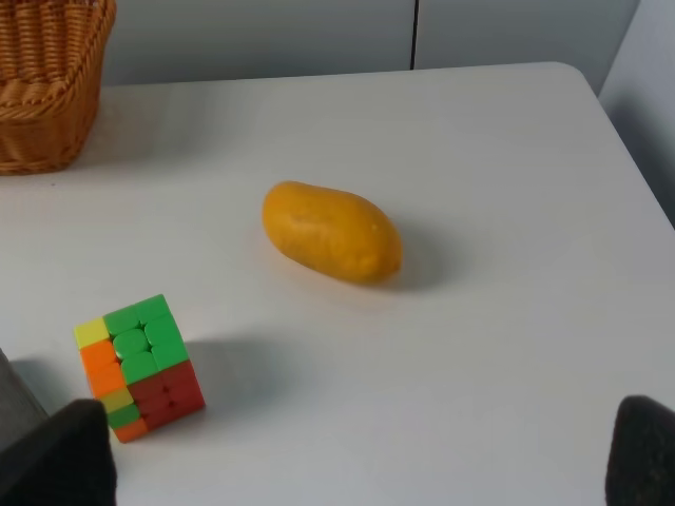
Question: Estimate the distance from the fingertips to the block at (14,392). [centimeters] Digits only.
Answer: 33.1

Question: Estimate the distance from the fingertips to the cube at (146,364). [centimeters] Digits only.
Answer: 25.9

